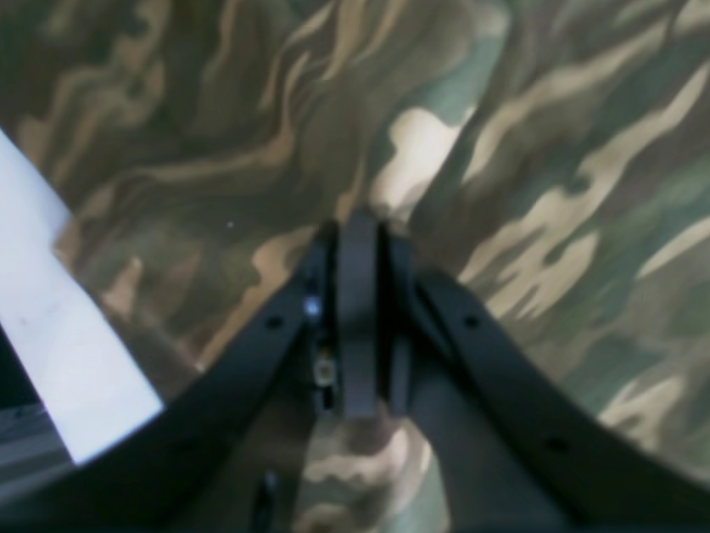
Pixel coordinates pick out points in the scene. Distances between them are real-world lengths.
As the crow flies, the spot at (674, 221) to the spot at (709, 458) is 3.2 in.
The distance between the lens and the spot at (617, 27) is 6.9 in.
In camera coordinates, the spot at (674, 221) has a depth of 6.5 in.
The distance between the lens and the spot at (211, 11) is 7.7 in.
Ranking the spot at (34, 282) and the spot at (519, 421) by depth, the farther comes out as the spot at (34, 282).
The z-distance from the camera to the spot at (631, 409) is 6.2 in.
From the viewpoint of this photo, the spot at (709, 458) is 5.8 in away.
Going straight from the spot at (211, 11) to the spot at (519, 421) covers 7.9 in.
